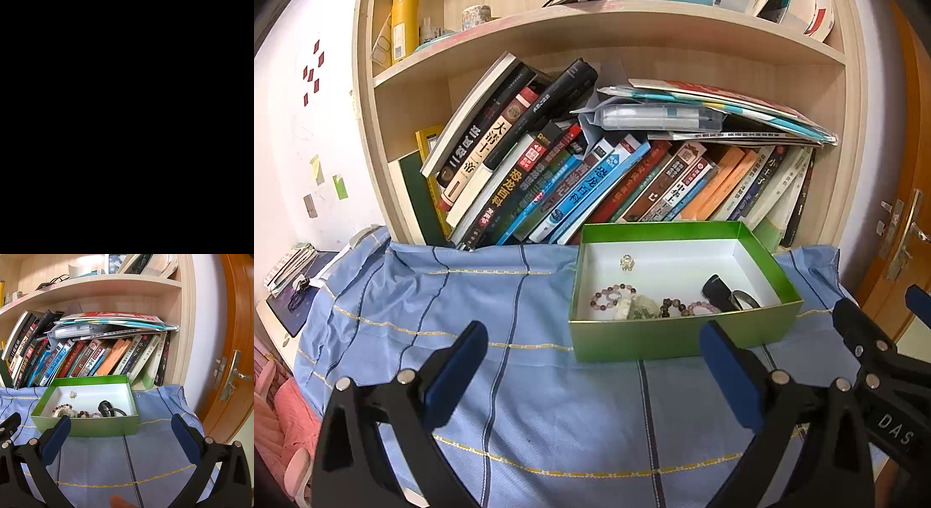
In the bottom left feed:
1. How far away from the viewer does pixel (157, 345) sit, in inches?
15.3
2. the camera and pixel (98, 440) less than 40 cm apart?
Yes.
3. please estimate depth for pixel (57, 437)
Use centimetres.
7.4
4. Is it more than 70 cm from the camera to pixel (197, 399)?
No.
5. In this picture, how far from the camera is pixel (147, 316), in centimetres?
36.9
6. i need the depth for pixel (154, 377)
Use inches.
17.9
